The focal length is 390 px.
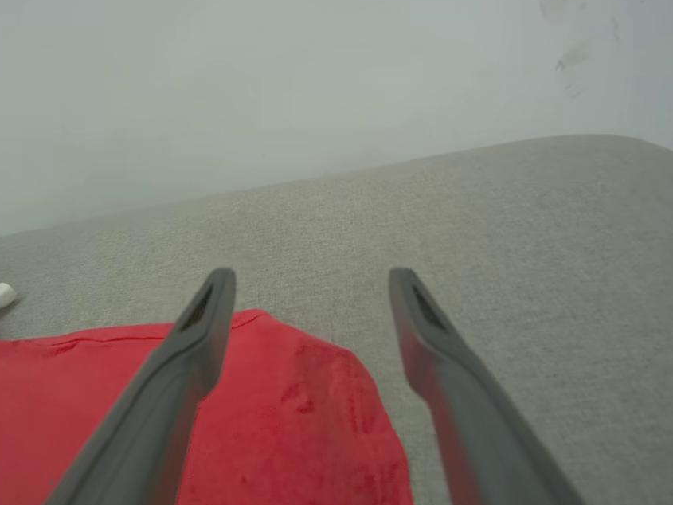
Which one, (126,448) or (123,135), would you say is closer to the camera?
(126,448)

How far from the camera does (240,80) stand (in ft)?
1.727

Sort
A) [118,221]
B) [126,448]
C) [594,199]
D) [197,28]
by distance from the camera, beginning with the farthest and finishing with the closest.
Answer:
[197,28] → [118,221] → [594,199] → [126,448]

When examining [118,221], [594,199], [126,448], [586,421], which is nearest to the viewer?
[126,448]

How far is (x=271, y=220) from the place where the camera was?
341 mm

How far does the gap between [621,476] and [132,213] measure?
0.447 metres

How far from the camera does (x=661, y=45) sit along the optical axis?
53.0 cm

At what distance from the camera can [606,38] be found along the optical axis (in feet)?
1.717

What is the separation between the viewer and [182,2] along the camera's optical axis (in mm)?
469

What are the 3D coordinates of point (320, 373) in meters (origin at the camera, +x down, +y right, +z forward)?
(0.060, -0.008, 0.191)

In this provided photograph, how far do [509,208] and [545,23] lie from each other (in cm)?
36.0

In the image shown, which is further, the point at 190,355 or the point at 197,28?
the point at 197,28

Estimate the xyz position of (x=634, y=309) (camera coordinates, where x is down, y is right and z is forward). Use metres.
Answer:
(0.030, 0.157, 0.213)

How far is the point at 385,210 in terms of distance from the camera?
0.324 metres

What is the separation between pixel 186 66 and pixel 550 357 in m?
0.534

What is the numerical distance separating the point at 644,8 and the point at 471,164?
1.204 feet

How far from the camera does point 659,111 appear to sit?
583 mm

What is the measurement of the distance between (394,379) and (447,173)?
234mm

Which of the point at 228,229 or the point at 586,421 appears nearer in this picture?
the point at 586,421

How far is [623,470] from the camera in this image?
6.05 inches

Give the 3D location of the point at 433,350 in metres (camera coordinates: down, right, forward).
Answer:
(0.020, 0.020, 0.081)

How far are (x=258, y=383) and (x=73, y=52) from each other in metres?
0.547

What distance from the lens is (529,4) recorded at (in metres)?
0.496
